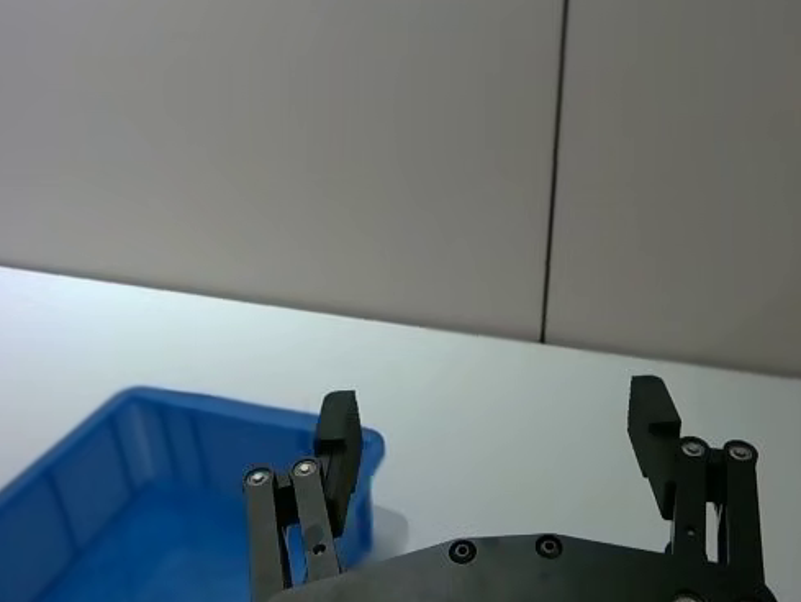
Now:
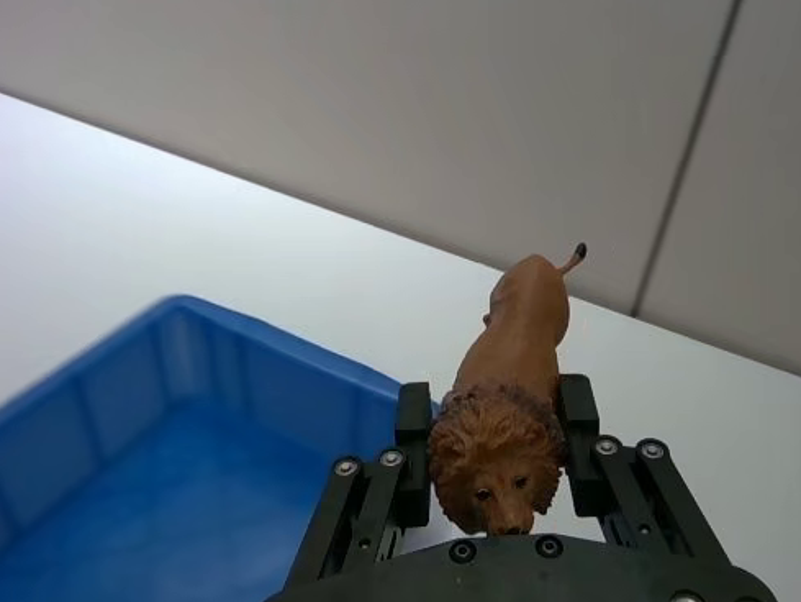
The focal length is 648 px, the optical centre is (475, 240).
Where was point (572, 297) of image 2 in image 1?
[483, 336]
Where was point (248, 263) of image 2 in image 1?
[187, 362]
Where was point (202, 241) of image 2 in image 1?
[141, 351]
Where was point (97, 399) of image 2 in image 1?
[68, 490]
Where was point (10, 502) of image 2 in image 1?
out of view
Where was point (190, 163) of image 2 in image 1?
[119, 285]
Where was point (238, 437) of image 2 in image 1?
[201, 506]
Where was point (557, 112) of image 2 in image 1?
[439, 181]
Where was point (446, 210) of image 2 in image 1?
[361, 284]
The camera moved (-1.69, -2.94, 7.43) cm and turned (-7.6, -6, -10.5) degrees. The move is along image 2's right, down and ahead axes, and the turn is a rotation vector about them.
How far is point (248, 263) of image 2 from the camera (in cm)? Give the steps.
In image 1: (187, 362)
Lens distortion: small
Corrected for the turn = (187, 362) rotated by (7.6, 6, 10.5) degrees = (259, 227)
Disparity in y = 227 − 263 = -36 px
Pixels from centre = 227 − 240 = -13 px
Depth = (focal length × move down − pixels from centre × move ahead) ÷ disparity = (648 × (-2.94) − (-13) × 7.43) ÷ (-36) = (-1905.12 − (-96.59)) ÷ (-36) = -1808.53 ÷ (-36) = 50.2 cm
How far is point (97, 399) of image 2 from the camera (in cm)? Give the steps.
In image 1: (68, 490)
Lens distortion: small
Corrected for the turn = (68, 490) rotated by (7.6, 6, 10.5) degrees = (141, 320)
Disparity in y = 320 − 399 = -79 px
Pixels from centre = 320 − 240 = 80 px
Depth = (focal length × move down − pixels from centre × move ahead) ÷ disparity = (648 × (-2.94) − 80 × 7.43) ÷ (-79) = (-1905.12 − 594.4) ÷ (-79) = -2499.52 ÷ (-79) = 31.6 cm
